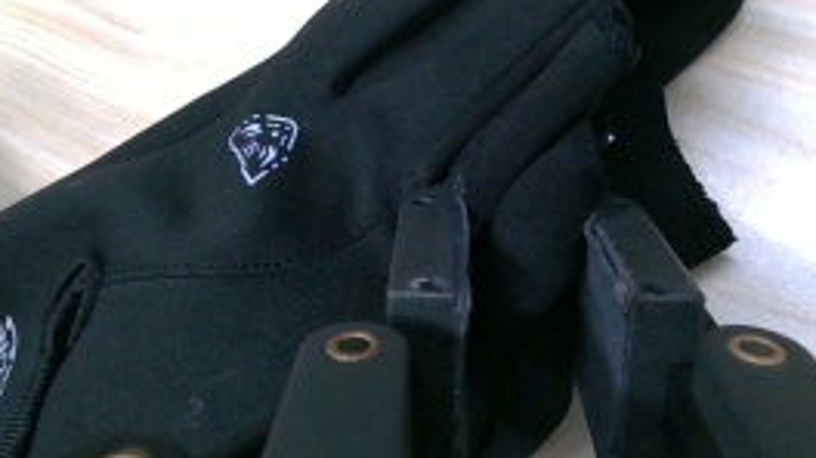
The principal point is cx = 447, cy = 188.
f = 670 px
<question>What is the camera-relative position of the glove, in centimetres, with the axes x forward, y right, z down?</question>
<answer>(11.4, -2.4, 0.0)</answer>
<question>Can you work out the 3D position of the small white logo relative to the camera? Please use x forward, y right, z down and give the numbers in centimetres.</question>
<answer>(12.0, -3.3, -0.7)</answer>
